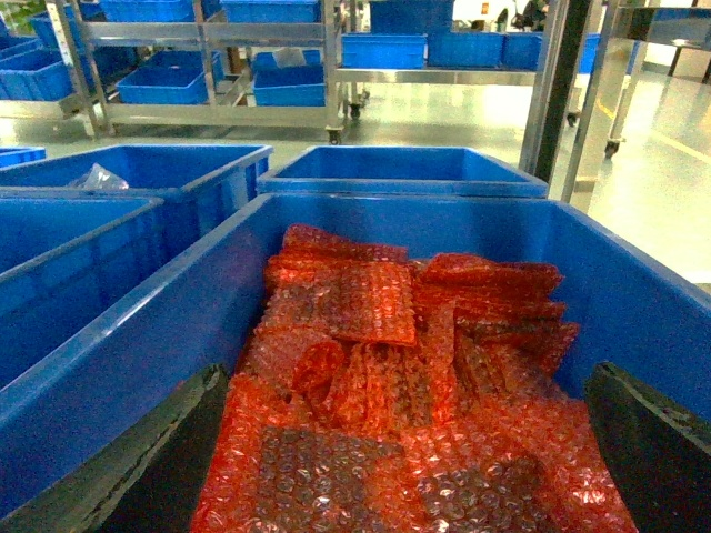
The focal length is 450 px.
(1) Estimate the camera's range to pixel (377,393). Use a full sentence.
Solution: The distance between the lens and pixel (377,393) is 31.5 centimeters.
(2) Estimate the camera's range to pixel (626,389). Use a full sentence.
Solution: The distance between the lens and pixel (626,389) is 9.0 centimeters.
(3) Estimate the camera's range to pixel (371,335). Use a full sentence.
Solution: The distance between the lens and pixel (371,335) is 36.6 centimeters.
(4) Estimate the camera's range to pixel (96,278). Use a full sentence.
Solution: The distance between the lens and pixel (96,278) is 39.9 centimeters.
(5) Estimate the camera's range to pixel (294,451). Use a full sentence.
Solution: The distance between the lens and pixel (294,451) is 24.1 centimeters.
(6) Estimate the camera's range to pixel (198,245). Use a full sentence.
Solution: The distance between the lens and pixel (198,245) is 34.5 centimeters.
